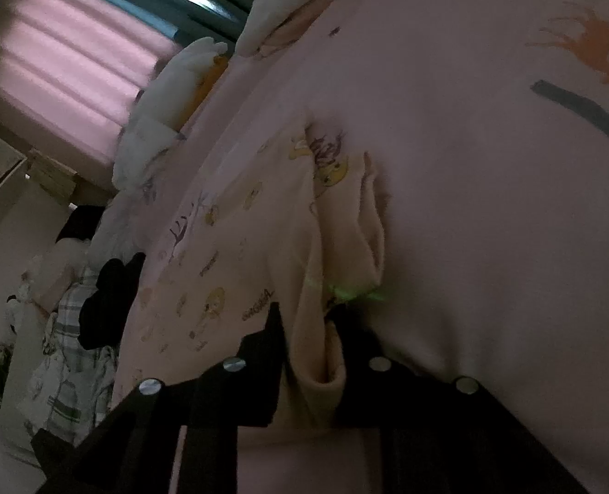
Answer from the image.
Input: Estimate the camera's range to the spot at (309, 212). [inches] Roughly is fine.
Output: around 4 inches
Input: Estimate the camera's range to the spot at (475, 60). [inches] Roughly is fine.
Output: around 4 inches
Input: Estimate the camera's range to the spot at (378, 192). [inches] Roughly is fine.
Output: around 5 inches
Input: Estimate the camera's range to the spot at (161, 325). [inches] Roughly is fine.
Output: around 10 inches
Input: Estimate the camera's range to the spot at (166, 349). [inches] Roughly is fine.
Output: around 9 inches
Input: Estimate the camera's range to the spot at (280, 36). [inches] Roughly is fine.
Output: around 15 inches
